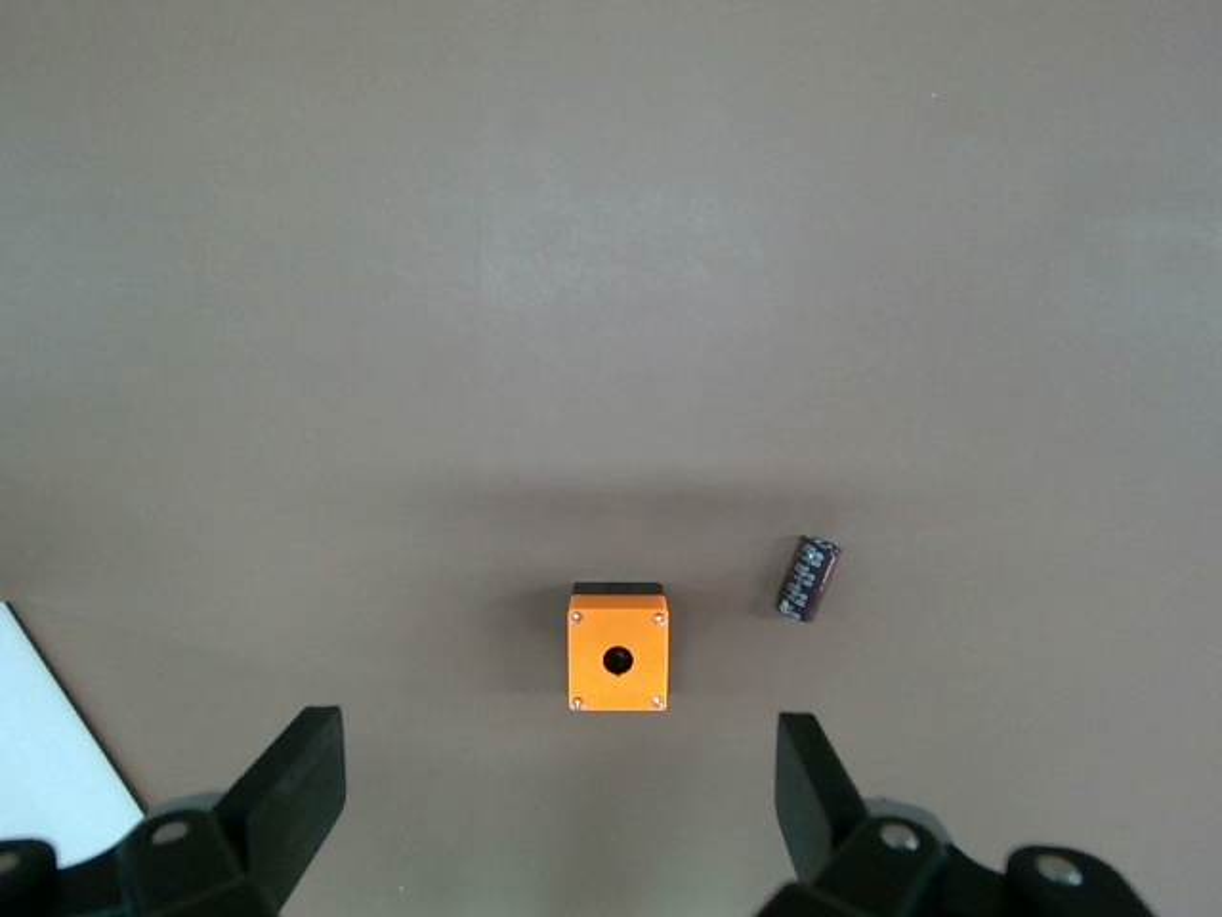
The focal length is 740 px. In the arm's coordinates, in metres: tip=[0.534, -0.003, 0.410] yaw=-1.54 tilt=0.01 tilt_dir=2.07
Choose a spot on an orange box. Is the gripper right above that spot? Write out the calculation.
Orange box: at (615, 650)
Going straight down, the gripper lands at: (602, 473)
Gap right in the image ~ 0.008 m
Gap up in the image ~ -0.124 m
Image right, in the arm's axes = (cos(yaw), sin(yaw)) = (cos(-1.54), sin(-1.54)) = (0.031, -1.000)
Image up, in the arm's axes = (-sin(yaw), cos(yaw)) = (1.000, 0.031)
Move = gap right * image right + gap up * image up = 0.008 * (0.031, -1.000) + (-0.124) * (1.000, 0.031) = (-0.124, -0.012) m
New position = tip + move = (0.534, -0.003) + (-0.124, -0.012) = (0.410, -0.015) m
Distance to move = sqrt((-0.124)**2 + (-0.012)**2) = 0.125 m
Lined up (within 0.02 m)? 0.125 >= 0.02, so no
